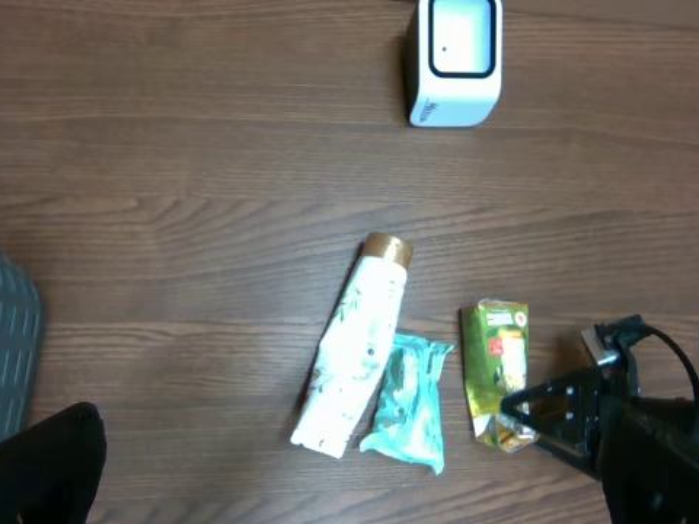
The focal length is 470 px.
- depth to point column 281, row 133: 50.3 cm.
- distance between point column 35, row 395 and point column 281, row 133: 34.1 cm.
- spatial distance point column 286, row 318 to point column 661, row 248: 44.0 cm.
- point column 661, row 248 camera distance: 55.0 cm.
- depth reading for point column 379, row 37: 54.6 cm.
